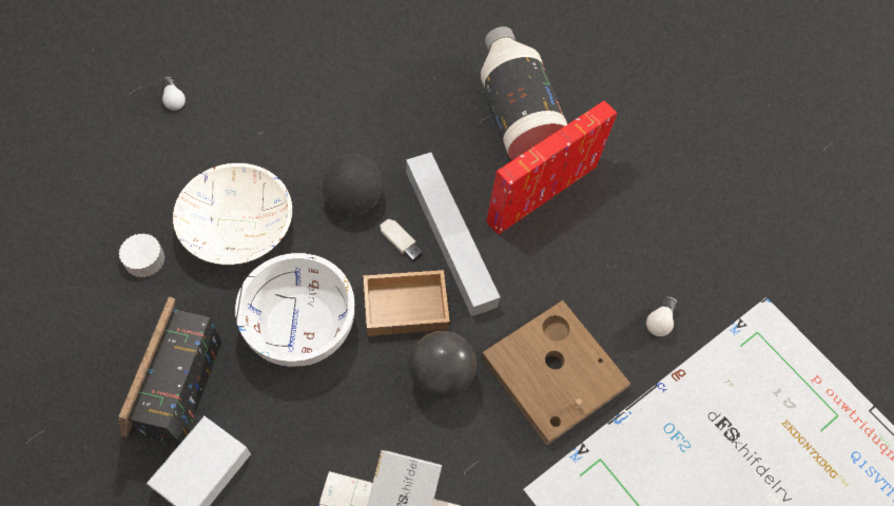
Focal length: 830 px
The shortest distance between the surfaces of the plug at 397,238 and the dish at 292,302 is 6.9 centimetres.
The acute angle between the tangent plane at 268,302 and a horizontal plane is 49°.
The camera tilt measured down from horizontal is 62°.
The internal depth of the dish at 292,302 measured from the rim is 4.0 centimetres.
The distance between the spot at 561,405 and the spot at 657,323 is 11.6 centimetres.
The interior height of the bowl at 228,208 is 2.9 centimetres.
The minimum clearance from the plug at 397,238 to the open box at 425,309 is 2.0 centimetres.
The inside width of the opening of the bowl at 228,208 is 9.9 centimetres.
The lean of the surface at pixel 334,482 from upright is 90°.
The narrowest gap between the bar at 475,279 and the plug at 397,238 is 1.8 centimetres.
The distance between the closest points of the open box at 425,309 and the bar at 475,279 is 1.0 centimetres.
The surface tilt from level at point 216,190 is 42°.
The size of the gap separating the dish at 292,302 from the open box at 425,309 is 1.2 centimetres.
